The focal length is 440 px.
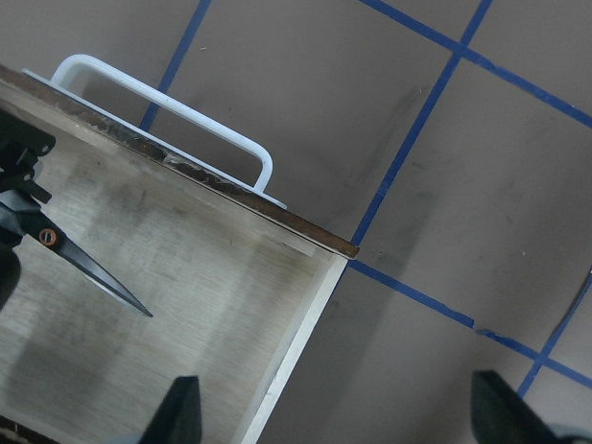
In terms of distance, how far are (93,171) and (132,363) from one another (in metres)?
0.158

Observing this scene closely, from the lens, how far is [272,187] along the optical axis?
462 millimetres

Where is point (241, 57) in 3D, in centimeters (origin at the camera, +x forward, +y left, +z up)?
(44.6, 5.5, 16.6)

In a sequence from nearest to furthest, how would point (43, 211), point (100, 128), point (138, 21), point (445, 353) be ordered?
point (100, 128)
point (43, 211)
point (138, 21)
point (445, 353)

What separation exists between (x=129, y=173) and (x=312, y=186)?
18.3 centimetres

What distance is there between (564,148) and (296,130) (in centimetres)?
28.0

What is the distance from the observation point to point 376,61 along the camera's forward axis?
44.5 cm

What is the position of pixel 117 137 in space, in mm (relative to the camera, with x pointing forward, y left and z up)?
(296, 119, 56)

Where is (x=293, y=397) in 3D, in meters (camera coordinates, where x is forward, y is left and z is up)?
(0.490, 0.003, -0.193)

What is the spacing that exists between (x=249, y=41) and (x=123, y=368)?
325 mm

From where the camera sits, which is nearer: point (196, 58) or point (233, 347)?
point (233, 347)

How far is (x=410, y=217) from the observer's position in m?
0.465

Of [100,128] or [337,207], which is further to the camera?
[337,207]

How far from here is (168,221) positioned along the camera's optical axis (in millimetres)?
358

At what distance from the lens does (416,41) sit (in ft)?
1.453

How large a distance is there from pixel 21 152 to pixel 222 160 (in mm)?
221

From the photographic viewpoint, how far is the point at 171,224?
0.359 m

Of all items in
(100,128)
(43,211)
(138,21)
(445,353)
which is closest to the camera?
(100,128)

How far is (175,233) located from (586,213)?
0.418 meters

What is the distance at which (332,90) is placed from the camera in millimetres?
449

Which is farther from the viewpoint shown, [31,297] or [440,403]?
[440,403]

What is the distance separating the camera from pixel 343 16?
0.440 metres

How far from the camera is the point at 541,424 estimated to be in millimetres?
111
